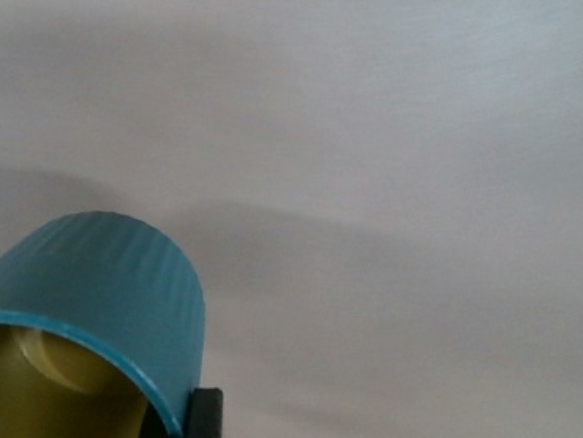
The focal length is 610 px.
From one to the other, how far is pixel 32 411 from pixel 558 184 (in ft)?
0.789

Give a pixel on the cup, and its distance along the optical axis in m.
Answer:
(57, 362), 0.220 m

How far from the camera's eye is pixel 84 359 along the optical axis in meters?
0.221

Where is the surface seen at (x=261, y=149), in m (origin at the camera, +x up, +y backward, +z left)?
(0.032, -0.277, 0.014)

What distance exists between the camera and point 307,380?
1.024 feet

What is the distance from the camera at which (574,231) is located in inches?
11.69

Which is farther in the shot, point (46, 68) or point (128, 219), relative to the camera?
point (46, 68)

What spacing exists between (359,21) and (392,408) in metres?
0.190

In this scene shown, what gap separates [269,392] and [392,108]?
0.500ft

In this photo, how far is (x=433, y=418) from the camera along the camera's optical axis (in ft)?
1.057

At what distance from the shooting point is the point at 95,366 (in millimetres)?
223

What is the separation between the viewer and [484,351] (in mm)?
312

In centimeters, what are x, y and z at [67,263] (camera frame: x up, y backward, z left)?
(-1.1, -15.0, 5.7)

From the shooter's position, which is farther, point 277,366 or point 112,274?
point 277,366

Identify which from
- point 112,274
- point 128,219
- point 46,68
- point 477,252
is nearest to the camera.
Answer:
point 112,274

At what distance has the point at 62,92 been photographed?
0.864 feet

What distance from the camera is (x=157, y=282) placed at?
16.8 centimetres

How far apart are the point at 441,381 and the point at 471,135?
12.4 cm
